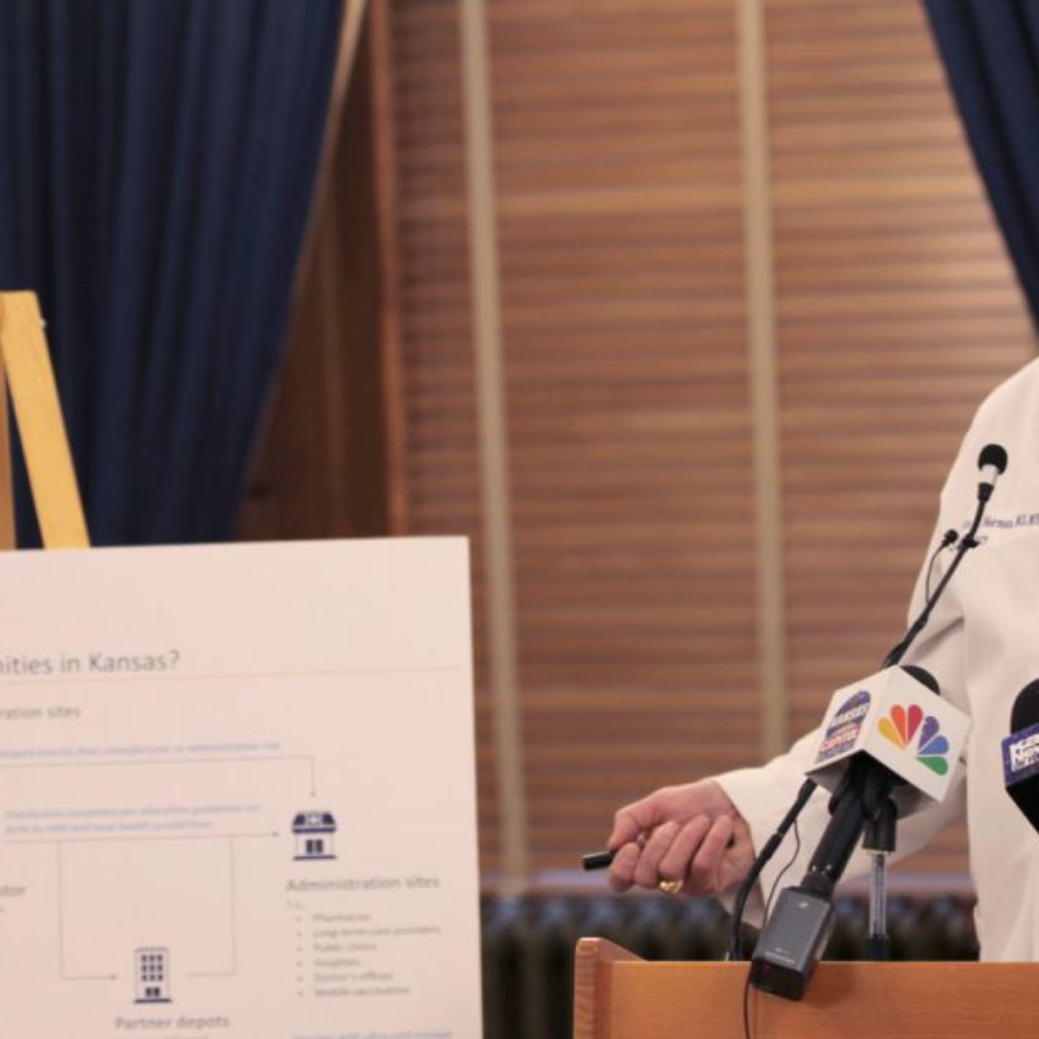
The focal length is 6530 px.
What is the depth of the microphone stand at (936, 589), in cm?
402.3
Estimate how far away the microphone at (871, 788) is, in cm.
390.6
